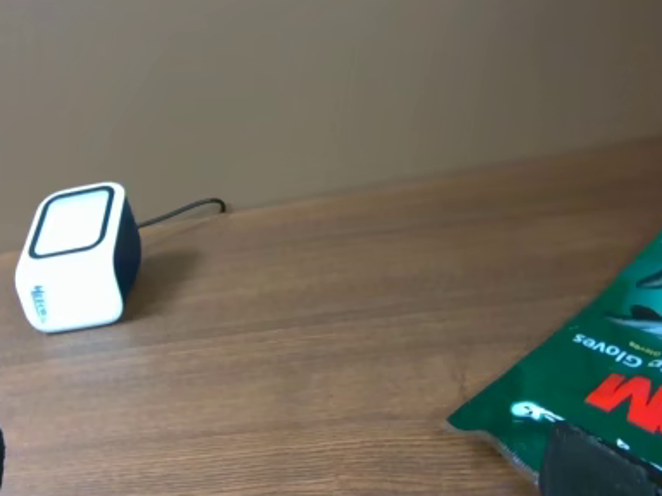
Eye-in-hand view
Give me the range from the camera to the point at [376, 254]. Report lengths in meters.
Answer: 0.499 m.
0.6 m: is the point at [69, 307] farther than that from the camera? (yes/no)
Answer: No.
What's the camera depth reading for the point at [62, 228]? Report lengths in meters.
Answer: 0.477 m.
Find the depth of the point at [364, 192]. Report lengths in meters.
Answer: 0.616 m.
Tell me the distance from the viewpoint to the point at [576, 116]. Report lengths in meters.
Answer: 0.604 m.
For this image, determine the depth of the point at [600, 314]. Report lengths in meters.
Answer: 0.369 m.
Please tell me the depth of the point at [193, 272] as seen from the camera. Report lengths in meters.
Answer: 0.522 m.
